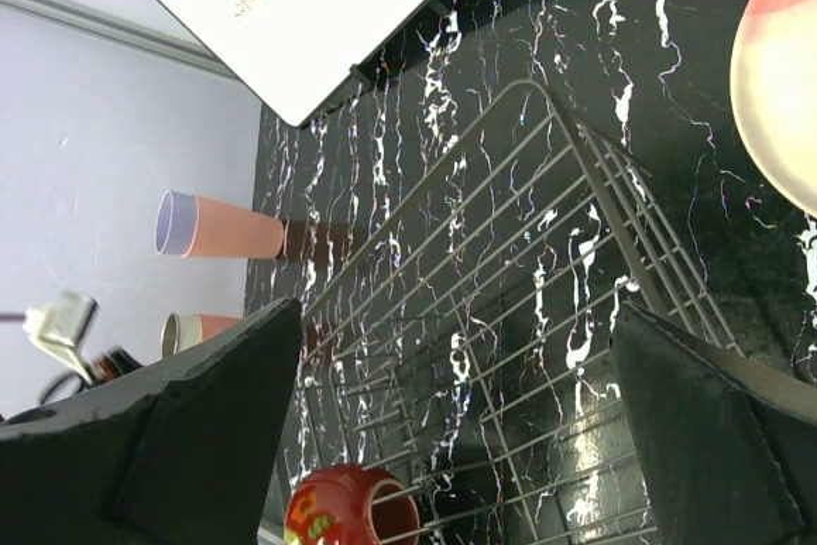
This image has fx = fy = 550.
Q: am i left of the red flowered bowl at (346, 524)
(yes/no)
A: no
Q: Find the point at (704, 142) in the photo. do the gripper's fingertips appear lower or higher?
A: The gripper's fingertips are lower in the photo.
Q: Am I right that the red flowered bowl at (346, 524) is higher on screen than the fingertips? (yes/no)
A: No.
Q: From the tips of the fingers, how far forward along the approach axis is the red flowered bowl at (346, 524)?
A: Counting only the direction the gripper points, the red flowered bowl at (346, 524) is ahead of the jaw tips by 0.8 in.
